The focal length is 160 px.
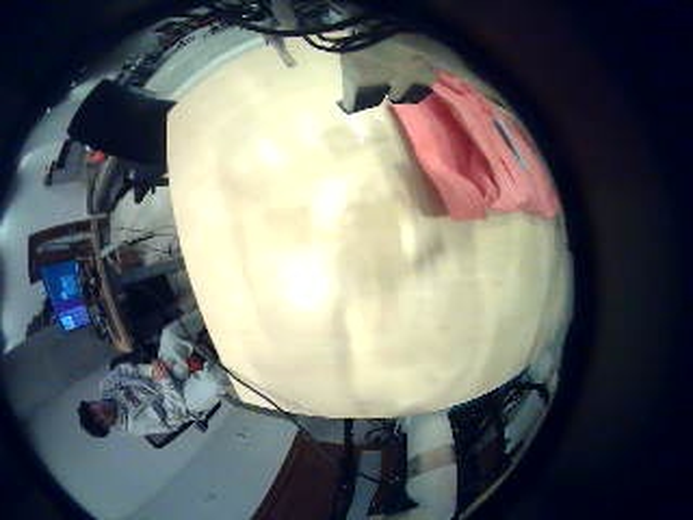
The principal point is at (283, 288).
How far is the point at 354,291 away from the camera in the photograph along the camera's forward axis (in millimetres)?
186

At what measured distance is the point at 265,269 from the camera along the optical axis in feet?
0.732

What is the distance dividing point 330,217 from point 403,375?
246 millimetres

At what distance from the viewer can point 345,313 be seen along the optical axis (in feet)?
0.646

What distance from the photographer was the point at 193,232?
10.14 inches

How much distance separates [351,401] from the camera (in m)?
0.233

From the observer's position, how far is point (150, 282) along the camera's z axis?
1.441 m

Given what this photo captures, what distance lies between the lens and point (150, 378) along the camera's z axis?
76.5cm

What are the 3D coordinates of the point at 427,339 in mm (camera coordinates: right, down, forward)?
(189, 67, 161)

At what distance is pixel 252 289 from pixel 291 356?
0.125 meters

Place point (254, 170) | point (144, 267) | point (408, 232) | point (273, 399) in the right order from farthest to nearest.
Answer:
1. point (144, 267)
2. point (273, 399)
3. point (254, 170)
4. point (408, 232)

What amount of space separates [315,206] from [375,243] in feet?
0.265

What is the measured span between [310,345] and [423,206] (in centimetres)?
23.0

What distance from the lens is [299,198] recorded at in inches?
7.00

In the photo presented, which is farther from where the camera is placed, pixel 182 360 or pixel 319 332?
pixel 182 360

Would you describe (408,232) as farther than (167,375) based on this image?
No

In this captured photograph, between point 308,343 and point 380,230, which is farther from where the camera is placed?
point 308,343

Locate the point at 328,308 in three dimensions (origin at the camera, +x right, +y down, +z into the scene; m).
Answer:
(0.058, 0.026, 0.204)

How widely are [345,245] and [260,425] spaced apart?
6.392 feet

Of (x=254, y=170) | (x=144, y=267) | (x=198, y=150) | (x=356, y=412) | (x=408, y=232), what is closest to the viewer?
(x=408, y=232)

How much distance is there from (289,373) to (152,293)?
1.884m

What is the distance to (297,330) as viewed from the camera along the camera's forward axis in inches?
9.10

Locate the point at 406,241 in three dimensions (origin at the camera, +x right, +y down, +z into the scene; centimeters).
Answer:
(13.4, -5.1, 14.7)
